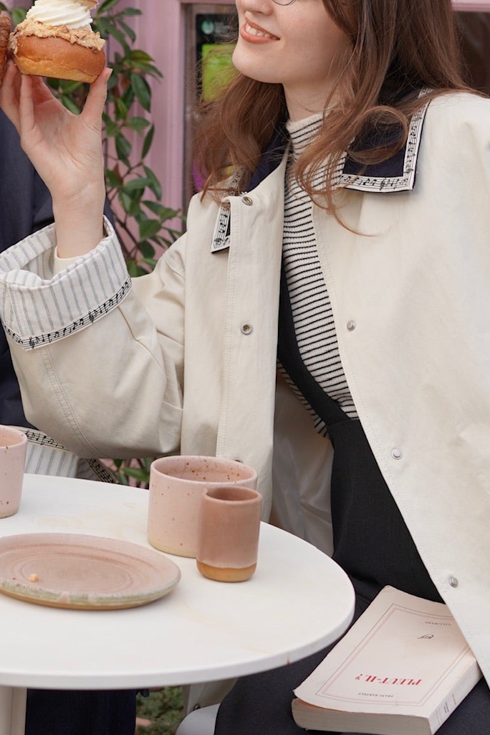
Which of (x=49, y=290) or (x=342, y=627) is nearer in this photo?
(x=342, y=627)

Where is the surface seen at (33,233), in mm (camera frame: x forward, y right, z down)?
(2425, -316, -200)

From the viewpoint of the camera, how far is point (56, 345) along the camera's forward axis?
2221 millimetres

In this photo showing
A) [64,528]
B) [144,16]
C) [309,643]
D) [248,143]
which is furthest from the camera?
[144,16]

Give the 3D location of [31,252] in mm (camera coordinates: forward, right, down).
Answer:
(2237, -294, -158)

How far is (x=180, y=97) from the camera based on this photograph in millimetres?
3370

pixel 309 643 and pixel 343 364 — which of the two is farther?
pixel 343 364

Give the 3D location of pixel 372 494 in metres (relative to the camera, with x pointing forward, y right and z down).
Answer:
(2.26, 0.17, 0.17)

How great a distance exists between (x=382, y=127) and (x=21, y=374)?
601mm

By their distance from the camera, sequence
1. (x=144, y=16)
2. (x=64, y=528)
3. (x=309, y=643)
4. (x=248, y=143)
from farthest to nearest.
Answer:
(x=144, y=16), (x=248, y=143), (x=64, y=528), (x=309, y=643)

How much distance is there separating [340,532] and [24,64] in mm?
793

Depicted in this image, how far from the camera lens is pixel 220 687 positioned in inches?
94.9

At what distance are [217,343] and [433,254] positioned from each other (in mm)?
369

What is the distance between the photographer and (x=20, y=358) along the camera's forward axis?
2247mm

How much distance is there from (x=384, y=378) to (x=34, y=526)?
51cm

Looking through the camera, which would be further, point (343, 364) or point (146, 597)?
point (343, 364)

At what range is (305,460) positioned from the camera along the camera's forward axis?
8.01 ft

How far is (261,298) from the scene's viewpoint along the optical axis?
90.0 inches

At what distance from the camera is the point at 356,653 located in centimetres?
211

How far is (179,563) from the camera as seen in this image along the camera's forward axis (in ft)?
6.19

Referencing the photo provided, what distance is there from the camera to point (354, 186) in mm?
2201

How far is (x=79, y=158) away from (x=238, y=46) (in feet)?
0.90

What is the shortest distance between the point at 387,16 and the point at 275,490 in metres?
0.70
